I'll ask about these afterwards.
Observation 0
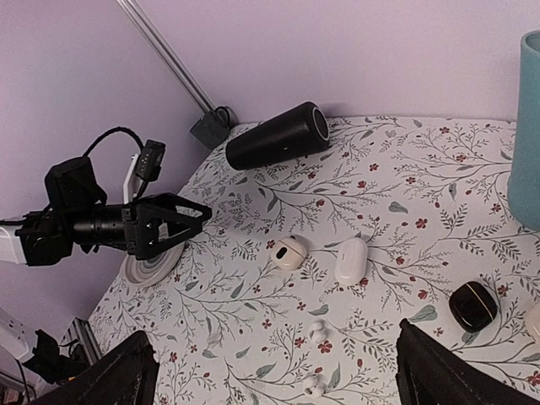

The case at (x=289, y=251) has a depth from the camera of 40.3 cm.
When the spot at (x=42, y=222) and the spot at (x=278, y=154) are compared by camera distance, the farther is the spot at (x=278, y=154).
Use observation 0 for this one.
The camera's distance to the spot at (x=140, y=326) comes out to 48.8 cm.
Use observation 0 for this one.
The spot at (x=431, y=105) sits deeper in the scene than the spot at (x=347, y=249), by 8.7 cm.
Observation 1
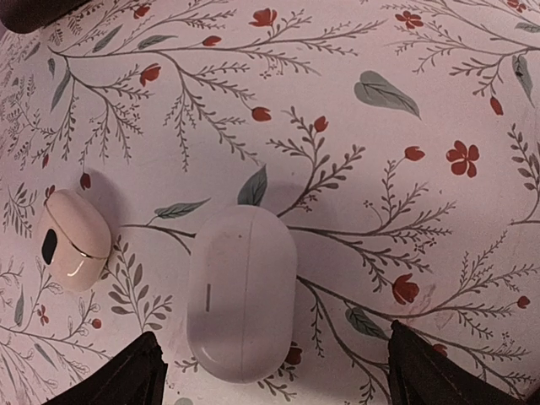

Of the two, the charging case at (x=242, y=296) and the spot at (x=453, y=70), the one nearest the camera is the charging case at (x=242, y=296).
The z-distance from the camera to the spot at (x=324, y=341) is 10.3 cm.
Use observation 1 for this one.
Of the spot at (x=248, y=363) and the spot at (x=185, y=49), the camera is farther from the spot at (x=185, y=49).
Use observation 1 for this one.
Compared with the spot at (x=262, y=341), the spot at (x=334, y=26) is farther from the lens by 4.0 cm.
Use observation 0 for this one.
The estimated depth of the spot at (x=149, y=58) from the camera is 69.7 cm.
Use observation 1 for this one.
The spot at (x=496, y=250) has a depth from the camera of 9.3 cm.
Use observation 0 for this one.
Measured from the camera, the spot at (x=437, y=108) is 44.0 cm away.
